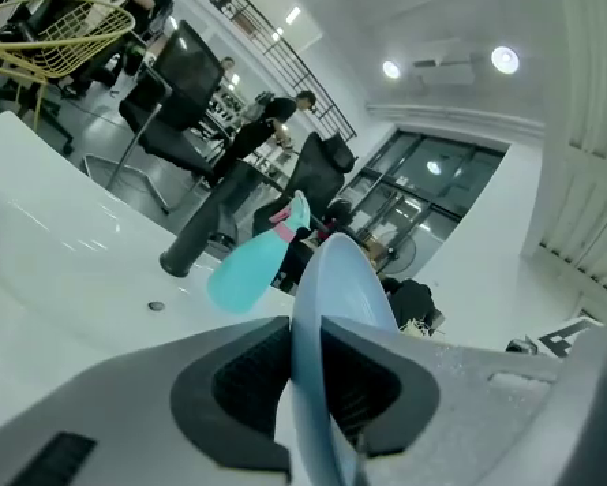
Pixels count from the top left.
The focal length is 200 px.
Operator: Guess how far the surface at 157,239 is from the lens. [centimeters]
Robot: 26.6
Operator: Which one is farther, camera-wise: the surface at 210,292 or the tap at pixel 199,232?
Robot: surface at 210,292
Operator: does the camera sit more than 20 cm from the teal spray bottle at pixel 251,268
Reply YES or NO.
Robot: YES.
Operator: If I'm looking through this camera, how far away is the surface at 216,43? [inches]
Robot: 125.2
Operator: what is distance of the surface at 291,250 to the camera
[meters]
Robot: 0.900
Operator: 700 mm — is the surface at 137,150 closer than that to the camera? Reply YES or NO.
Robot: NO.
